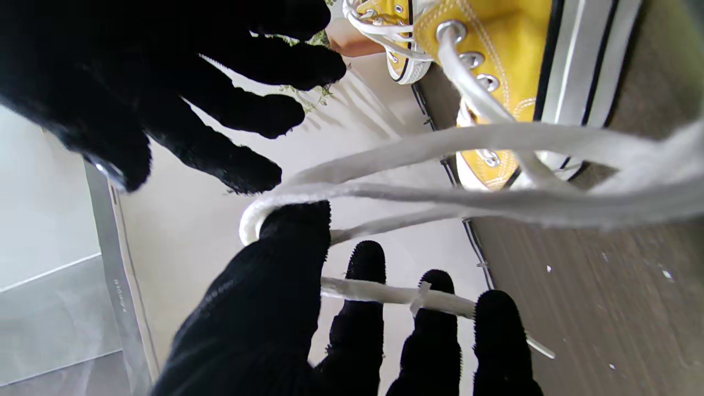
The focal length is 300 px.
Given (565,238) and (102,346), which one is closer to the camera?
(565,238)

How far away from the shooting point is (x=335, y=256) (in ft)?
1.494

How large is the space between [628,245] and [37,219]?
0.753 m

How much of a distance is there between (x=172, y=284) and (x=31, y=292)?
26.1 cm

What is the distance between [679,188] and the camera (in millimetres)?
107

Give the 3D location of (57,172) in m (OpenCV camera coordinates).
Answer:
(-0.482, -0.070, 0.504)

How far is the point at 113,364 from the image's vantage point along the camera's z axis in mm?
474

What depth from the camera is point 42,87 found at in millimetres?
73

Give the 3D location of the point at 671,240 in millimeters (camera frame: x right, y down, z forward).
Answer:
(141, 11, 125)

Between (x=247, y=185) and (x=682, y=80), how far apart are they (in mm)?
163

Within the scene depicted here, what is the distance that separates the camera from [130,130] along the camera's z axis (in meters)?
0.086

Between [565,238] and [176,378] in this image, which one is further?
[565,238]

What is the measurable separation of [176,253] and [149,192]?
0.111m

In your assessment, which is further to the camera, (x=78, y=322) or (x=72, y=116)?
(x=78, y=322)

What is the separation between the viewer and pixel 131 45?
11.1 centimetres

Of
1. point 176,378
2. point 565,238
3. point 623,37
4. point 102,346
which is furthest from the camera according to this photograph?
point 102,346

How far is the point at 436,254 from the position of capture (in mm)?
456

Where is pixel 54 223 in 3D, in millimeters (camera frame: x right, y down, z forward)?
(-486, 16, 502)

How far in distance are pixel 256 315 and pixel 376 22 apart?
1.067ft

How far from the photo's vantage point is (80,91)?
0.079m

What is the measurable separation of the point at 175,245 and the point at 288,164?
221 mm

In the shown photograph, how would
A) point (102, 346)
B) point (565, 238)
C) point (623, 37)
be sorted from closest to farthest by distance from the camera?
1. point (623, 37)
2. point (565, 238)
3. point (102, 346)

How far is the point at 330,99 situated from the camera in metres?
0.489
